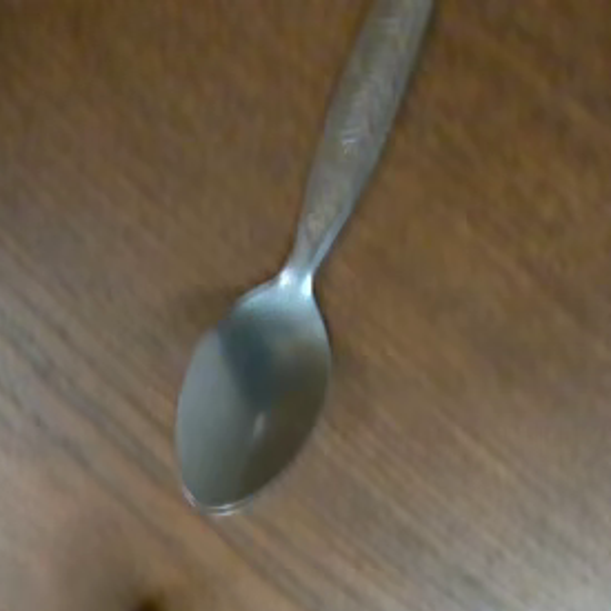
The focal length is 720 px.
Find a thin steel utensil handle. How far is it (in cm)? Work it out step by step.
Location: (392, 36)
Endpoints: (325, 125), (384, 146)
Size in pixels = √((384 - 325)² + (146 - 125)²) = 63 px
Physical size ≈ 1.1 cm
Depth = focal length × physical size / size in pixels = 720 × 1.1 / 63 = 12.6 cm
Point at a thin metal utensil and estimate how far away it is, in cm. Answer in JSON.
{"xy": [258, 374], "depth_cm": 15.2}
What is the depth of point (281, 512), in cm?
16.2
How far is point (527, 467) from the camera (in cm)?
14.9
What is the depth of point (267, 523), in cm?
16.4
